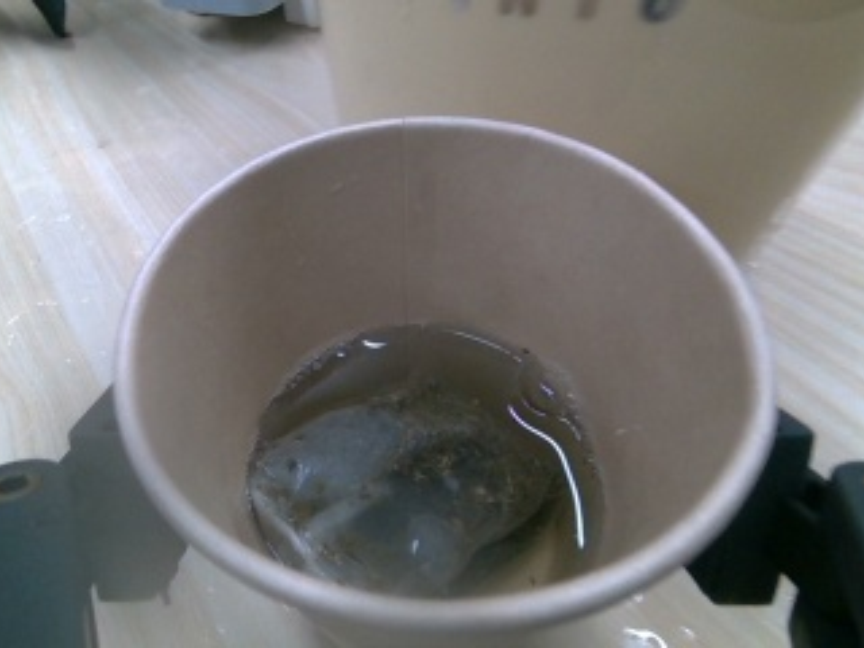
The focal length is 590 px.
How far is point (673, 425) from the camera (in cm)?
7.7
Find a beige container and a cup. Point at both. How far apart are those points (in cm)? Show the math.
Beige container: at (716, 90), depth ≈ 10.5 cm
Cup: at (438, 220), depth ≈ 10.2 cm
Offset in the image plane ≈ 5.6 cm
Depth offset = 10.5 - 10.2 = 0.3 cm
Straight-line distance = sqrt(offset in the image plane^2 + depth offset^2) = sqrt(5.6^2 + 0.3^2) = 5.6 cm
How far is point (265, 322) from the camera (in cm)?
10.2
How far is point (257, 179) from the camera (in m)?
0.09
